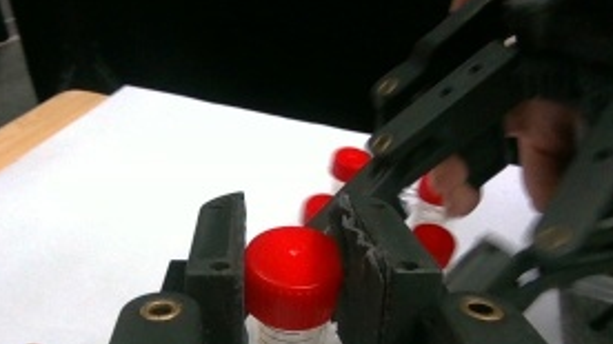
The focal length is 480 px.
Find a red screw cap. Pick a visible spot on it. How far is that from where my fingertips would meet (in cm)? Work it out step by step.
Where the fingertips would meet: pixel (287, 250), depth ≈ 11.4 cm
Red screw cap: pixel (294, 256), depth ≈ 8.8 cm
Forward = object depth − fingertip depth = 8.8 − 11.4 = -2.6 cm
Right of the fingertips ≈ -0.1 cm
Down from the fingertips ≈ -0.1 cm
Straight-line distance = √(forward² + right² + down²) = √((-2.6)² + (-0.1)² + (-0.1)²) = 2.6 cm
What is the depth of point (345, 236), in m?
0.087
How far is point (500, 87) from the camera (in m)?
0.145
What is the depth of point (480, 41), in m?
0.157
